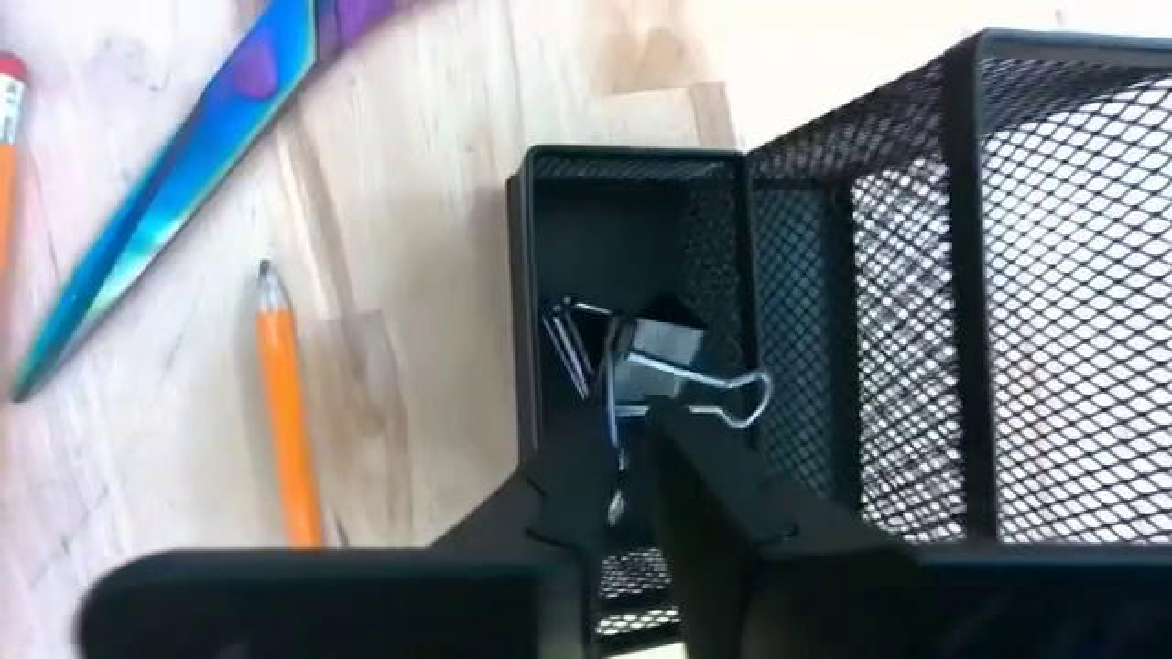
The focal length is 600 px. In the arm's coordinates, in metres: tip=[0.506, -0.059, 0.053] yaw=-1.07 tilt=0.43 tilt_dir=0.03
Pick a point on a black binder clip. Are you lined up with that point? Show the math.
Black binder clip: pixel (654, 348)
Spot straight below the gripper: (578, 398)
Gap right in the image ≈ 0.017 m
Gap up in the image ≈ 0.015 m
Image right, in the arm's axes = (cos(yaw), sin(yaw)) = (cos(-1.07), sin(-1.07)) = (0.480, -0.877)
Image up, in the arm's axes = (-sin(yaw), cos(yaw)) = (0.877, 0.480)
Move = gap right × image right + gap up × image up = 0.017 × (0.480, -0.877) + 0.015 × (0.877, 0.480) = (0.021, -0.008) m
Goal = tip + move = (0.506, -0.059) + (0.021, -0.008) = (0.527, -0.067) m
Distance to move = √(0.021² + (-0.008)²) = 0.022 m
Lined up (within 0.02 m)? 0.022 ≥ 0.02, so no
